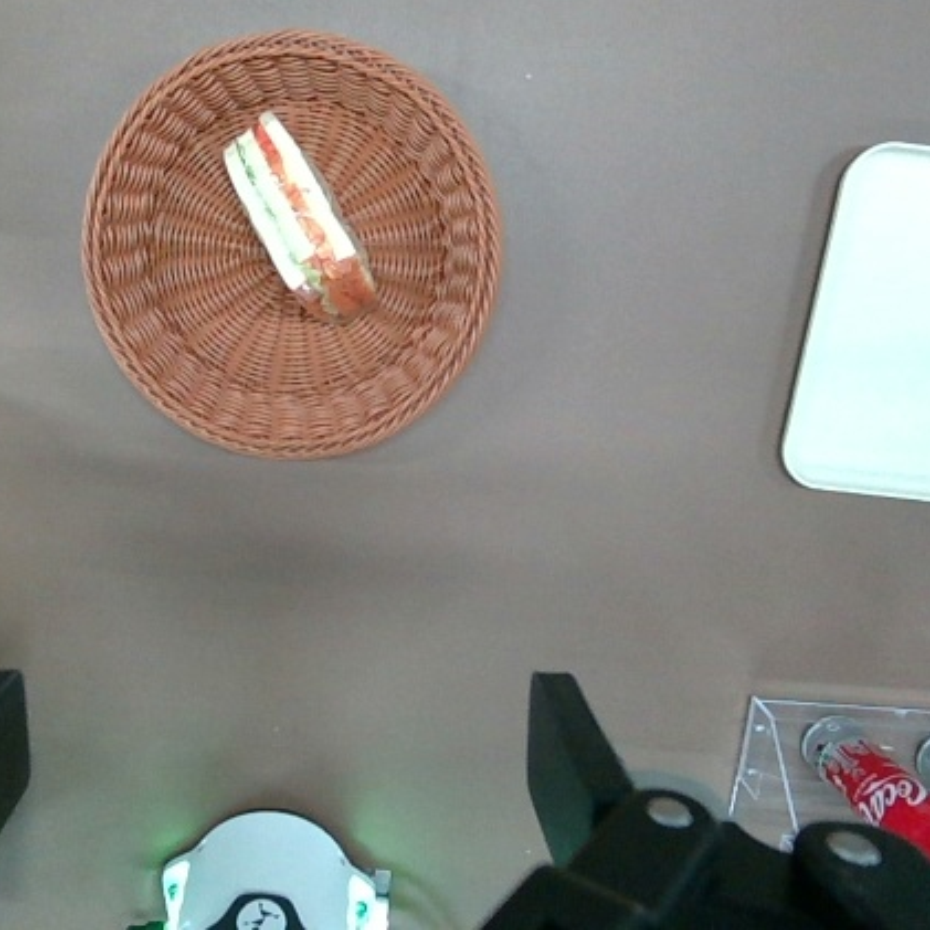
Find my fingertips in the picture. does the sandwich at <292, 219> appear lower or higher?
In the picture, the sandwich at <292, 219> appears higher than the fingertips.

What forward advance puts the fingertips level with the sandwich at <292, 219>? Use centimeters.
The sandwich at <292, 219> is 39.7 centimeters ahead.

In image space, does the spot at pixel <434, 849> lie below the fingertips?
Yes.

